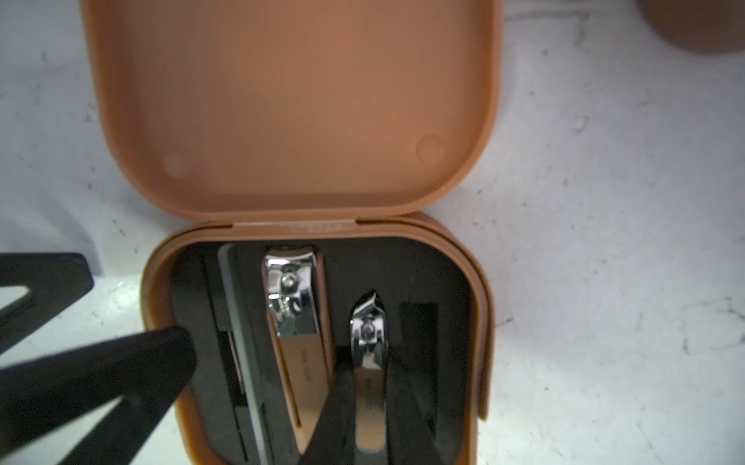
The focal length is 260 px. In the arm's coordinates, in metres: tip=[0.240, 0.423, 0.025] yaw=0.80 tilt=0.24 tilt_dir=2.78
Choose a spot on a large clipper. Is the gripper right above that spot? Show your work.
Large clipper: at (297, 322)
Going straight down, the gripper lands at: (372, 356)
Offset right in the picture ≈ -0.022 m
Offset up in the picture ≈ 0.026 m
Picture right, in the arm's axes = (cos(yaw), sin(yaw)) = (cos(0.80), sin(0.80)) = (0.697, 0.717)
Picture up, in the arm's axes = (-sin(yaw), cos(yaw)) = (-0.717, 0.697)
Move = offset right × picture right + offset up × picture up = -0.022 × (0.697, 0.717) + 0.026 × (-0.717, 0.697) = (-0.034, 0.002) m
Goal = tip + move = (0.240, 0.423) + (-0.034, 0.002) = (0.206, 0.425) m
Distance to move = √((-0.034)² + 0.002²) = 0.034 m
Lined up (within 0.02 m)? 0.034 ≥ 0.02, so no
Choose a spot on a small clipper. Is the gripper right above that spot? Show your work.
Small clipper: at (366, 333)
Going straight down, the gripper lands at: (372, 356)
Offset right in the picture ≈ 0.000 m
Offset up in the picture ≈ 0.022 m
Picture right, in the arm's axes = (cos(yaw), sin(yaw)) = (cos(0.80), sin(0.80)) = (0.697, 0.717)
Picture up, in the arm's axes = (-sin(yaw), cos(yaw)) = (-0.717, 0.697)
Move = offset right × picture right + offset up × picture up = 0.000 × (0.697, 0.717) + 0.022 × (-0.717, 0.697) = (-0.016, 0.015) m
Goal = tip + move = (0.240, 0.423) + (-0.016, 0.015) = (0.224, 0.438) m
Distance to move = √((-0.016)² + 0.015²) = 0.022 m
Lined up (within 0.02 m)? 0.022 ≥ 0.02, so no
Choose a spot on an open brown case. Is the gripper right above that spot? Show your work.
Open brown case: at (290, 100)
Going straight down, the gripper lands at: (372, 356)
Offset right in the picture ≈ -0.023 m
Offset up in the picture ≈ 0.087 m
Picture right, in the arm's axes = (cos(yaw), sin(yaw)) = (cos(0.80), sin(0.80)) = (0.697, 0.717)
Picture up, in the arm's axes = (-sin(yaw), cos(yaw)) = (-0.717, 0.697)
Move = offset right × picture right + offset up × picture up = -0.023 × (0.697, 0.717) + 0.087 × (-0.717, 0.697) = (-0.078, 0.044) m
Goal = tip + move = (0.240, 0.423) + (-0.078, 0.044) = (0.162, 0.467) m
Distance to move = √((-0.078)² + 0.044²) = 0.090 m
Lined up (within 0.02 m)? 0.090 ≥ 0.02, so no
